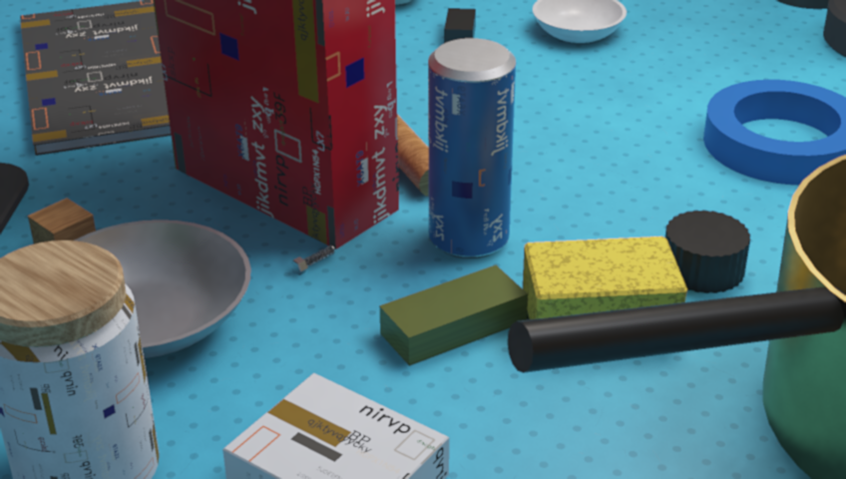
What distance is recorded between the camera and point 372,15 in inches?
30.90

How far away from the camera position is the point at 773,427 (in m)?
0.697

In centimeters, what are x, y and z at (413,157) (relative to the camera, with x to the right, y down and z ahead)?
(-0.7, -5.7, 89.6)

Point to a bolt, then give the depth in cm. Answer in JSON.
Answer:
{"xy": [307, 261], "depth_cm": 82.3}

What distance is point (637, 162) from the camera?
3.065 ft

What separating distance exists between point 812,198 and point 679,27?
1.468 feet

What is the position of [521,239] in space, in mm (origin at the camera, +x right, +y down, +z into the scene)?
(65, 0, 854)

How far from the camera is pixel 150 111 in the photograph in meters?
0.983

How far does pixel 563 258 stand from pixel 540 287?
1.29 inches

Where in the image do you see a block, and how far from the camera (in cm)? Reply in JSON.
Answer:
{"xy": [459, 24], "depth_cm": 109.0}

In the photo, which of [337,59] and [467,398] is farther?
[337,59]

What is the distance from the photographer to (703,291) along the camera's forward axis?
2.633 ft

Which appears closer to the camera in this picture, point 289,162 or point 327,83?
point 327,83

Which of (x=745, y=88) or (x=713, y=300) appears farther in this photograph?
(x=745, y=88)

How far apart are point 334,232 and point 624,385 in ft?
0.716

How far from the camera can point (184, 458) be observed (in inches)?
26.96

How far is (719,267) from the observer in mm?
791

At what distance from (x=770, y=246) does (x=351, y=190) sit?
0.903 ft

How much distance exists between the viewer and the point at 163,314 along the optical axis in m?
0.781
